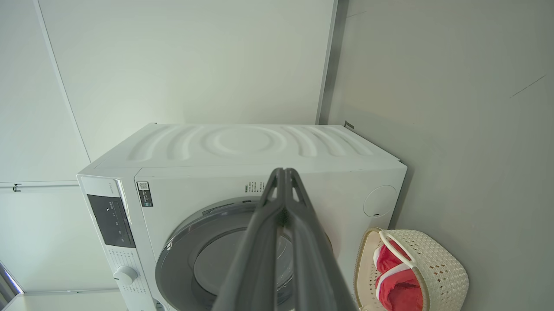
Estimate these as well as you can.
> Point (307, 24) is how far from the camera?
27.9 inches.
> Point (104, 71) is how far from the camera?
26.1 inches.
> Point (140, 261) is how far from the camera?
16.6 inches.
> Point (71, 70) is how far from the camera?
25.5 inches.
